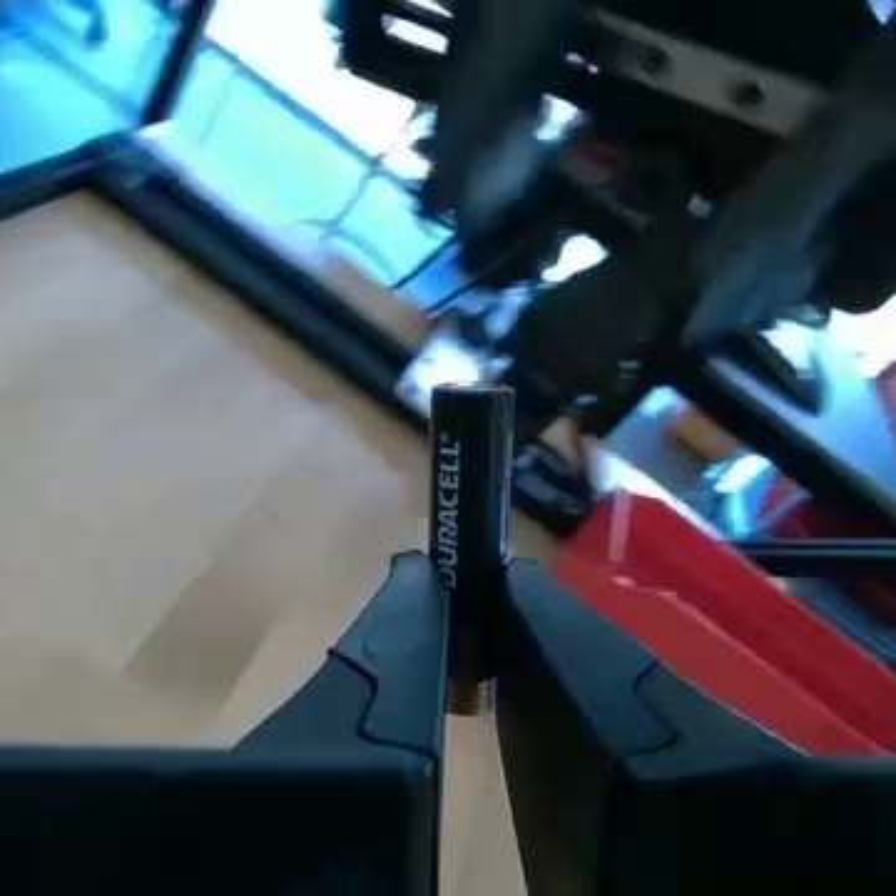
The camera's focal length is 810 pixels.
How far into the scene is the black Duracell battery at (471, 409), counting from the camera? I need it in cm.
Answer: 9.8 centimetres.
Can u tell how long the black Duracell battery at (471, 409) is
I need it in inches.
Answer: 1.6 inches.
